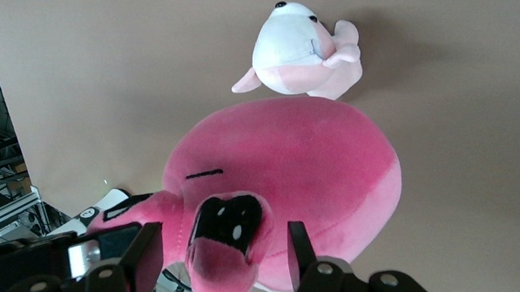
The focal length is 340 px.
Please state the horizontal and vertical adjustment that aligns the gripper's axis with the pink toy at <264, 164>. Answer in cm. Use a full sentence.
The alignment correction needed for the pink toy at <264, 164> in gripper coordinates is 2.2cm right and 2.7cm up.
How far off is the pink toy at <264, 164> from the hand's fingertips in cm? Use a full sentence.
Measured at the fingertips, my distance to the pink toy at <264, 164> is 4.8cm.
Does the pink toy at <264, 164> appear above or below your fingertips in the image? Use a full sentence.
In the image, the pink toy at <264, 164> is above the fingertips.
